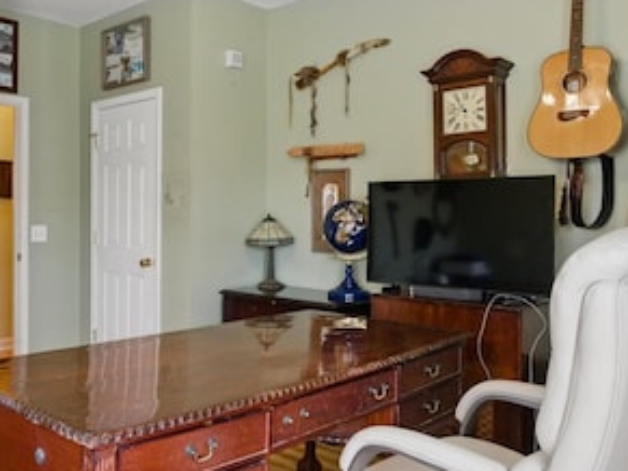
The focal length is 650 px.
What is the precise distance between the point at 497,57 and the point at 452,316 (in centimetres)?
142

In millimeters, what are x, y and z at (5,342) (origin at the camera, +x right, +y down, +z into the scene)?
(-2832, 978, 5582)

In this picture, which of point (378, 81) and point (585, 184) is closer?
point (585, 184)

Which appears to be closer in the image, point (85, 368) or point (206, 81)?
point (85, 368)

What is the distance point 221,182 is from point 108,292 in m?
1.25

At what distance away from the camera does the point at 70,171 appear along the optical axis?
4.79m

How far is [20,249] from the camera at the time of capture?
4527mm

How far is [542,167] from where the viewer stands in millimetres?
3483

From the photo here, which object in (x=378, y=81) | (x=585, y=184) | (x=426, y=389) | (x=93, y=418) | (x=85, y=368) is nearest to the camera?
(x=93, y=418)

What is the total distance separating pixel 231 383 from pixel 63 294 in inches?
140

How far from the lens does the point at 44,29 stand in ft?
15.0

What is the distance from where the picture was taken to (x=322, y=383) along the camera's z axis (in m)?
1.76

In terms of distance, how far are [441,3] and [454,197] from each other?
1217 mm

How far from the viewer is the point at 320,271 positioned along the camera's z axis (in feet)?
14.3

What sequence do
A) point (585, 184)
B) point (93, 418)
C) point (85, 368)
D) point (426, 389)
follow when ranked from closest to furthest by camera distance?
point (93, 418) < point (85, 368) < point (426, 389) < point (585, 184)

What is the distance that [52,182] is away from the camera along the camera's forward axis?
4.69 m

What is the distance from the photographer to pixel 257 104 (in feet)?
14.9

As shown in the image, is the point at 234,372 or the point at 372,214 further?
the point at 372,214

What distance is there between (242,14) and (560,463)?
375cm

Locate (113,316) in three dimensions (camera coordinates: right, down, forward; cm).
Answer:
(-149, 59, 459)

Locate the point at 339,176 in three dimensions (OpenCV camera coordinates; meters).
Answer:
(0.14, -0.39, 4.22)

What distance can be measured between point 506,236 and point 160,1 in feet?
8.84

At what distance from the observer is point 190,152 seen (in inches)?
160
